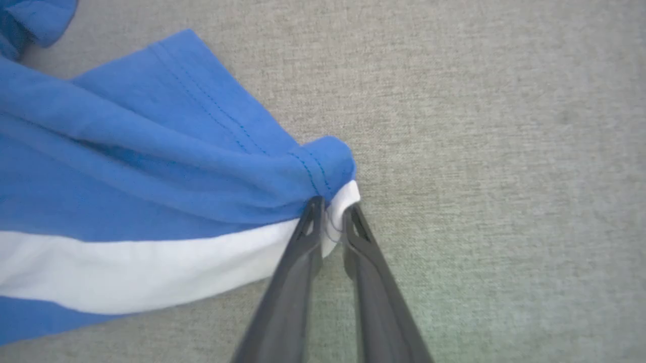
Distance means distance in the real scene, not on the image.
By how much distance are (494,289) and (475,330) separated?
1.7cm

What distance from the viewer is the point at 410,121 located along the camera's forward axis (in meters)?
0.10

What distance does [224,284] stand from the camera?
9.8 cm

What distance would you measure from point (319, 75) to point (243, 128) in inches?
1.60

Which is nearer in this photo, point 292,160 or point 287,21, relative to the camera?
point 292,160

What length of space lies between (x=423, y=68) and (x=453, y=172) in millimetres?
46

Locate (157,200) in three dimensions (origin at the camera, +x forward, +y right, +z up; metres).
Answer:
(0.098, -0.066, -0.008)

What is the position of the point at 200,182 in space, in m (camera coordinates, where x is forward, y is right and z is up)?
(0.099, -0.049, -0.001)

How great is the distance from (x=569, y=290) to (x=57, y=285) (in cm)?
20.6

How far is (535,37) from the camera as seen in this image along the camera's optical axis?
105 mm

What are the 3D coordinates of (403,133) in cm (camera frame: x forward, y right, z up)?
(10.2, 3.3, 1.9)

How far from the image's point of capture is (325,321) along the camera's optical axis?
9.5 centimetres

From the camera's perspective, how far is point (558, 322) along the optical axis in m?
0.09

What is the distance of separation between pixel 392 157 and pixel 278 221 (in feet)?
0.17

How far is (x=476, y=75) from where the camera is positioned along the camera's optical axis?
0.10m

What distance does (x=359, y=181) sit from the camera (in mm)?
101

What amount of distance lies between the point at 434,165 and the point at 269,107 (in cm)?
7.4

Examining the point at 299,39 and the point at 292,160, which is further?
the point at 299,39

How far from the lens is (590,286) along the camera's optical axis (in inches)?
3.49

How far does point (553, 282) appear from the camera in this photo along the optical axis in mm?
90
